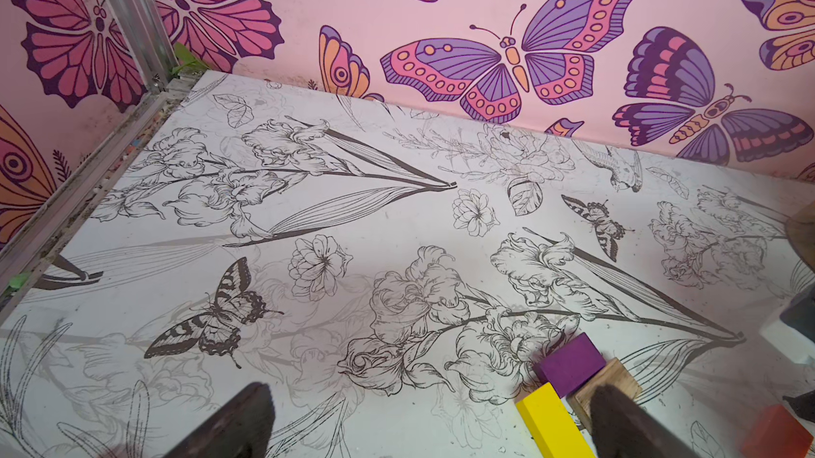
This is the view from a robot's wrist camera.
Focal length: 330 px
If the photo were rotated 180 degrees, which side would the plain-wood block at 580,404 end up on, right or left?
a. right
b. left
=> b. left
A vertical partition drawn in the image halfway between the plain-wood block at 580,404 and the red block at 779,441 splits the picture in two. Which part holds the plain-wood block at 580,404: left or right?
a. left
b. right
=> a. left
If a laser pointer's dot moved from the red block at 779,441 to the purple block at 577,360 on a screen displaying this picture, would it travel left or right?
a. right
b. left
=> b. left
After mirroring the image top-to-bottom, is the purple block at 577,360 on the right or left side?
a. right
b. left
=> a. right
